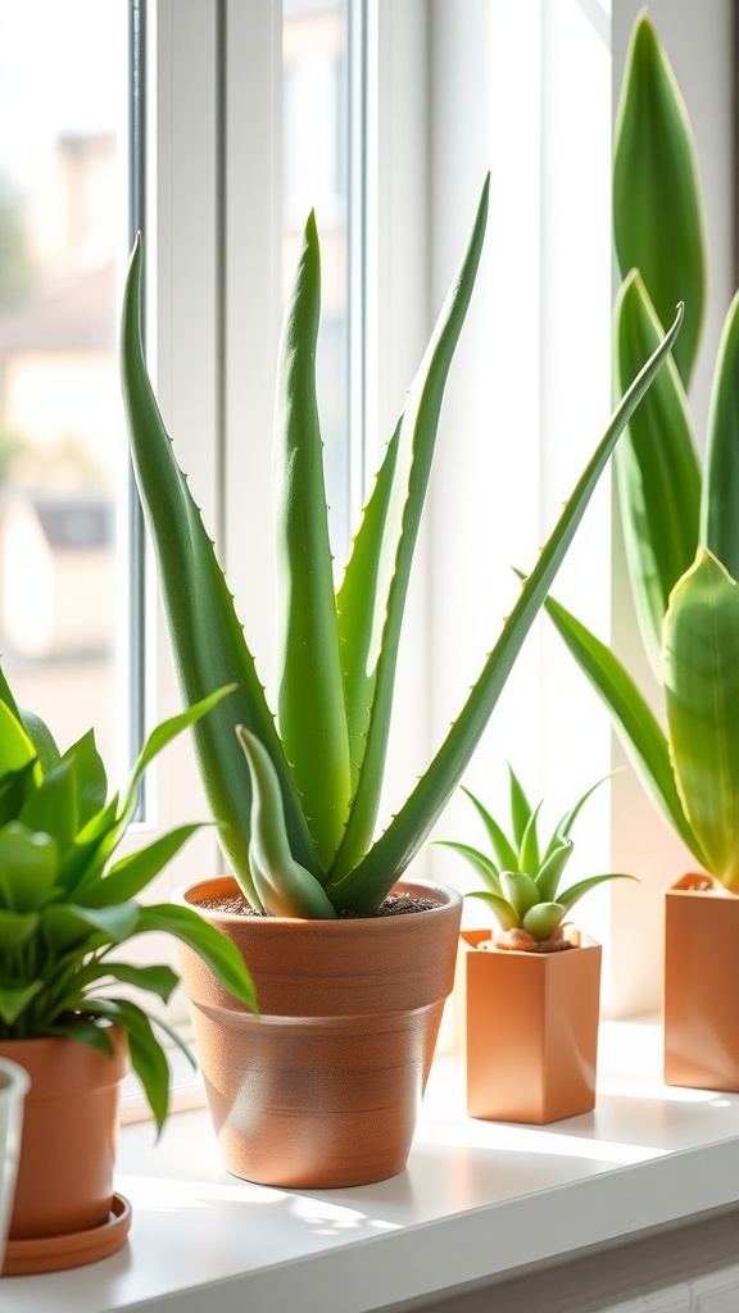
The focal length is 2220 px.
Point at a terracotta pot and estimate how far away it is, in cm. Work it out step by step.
Location: (321, 1037)
Opposite edges: (266, 1182), (403, 882)
Apparent size = √((403 − 266)² + (1182 − 882)²) = 330 px
Actual size ≈ 16.7 cm
Depth = focal length × actual size ÷ apparent size = 2220 × 16.7 ÷ 330 = 112.3 cm
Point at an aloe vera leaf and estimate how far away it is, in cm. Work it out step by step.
Location: (393, 557)
Opposite edges: (330, 882), (488, 178)
Apparent size = √((488 − 330)² + (882 − 178)²) = 722 px
Actual size ≈ 37.4 cm
Depth = focal length × actual size ÷ apparent size = 2220 × 37.4 ÷ 722 = 115.0 cm
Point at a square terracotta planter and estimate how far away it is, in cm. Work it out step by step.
Location: (531, 1031)
Opposite edges: (529, 1122), (533, 953)
Apparent size = √((533 − 529)² + (1122 − 953)²) = 169 px
Actual size ≈ 9.5 cm
Depth = focal length × actual size ÷ apparent size = 2220 × 9.5 ÷ 169 = 124.8 cm
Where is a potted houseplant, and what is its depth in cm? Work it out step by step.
Location: (320, 773)
Opposite edges: (312, 222), (320, 1184)
Apparent size = √((320 − 312)² + (1184 − 222)²) = 962 px
Actual size ≈ 48.9 cm
Depth = focal length × actual size ÷ apparent size = 2220 × 48.9 ÷ 962 = 112.8 cm
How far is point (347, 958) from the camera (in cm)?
111.0
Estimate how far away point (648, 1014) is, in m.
1.491
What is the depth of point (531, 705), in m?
1.473
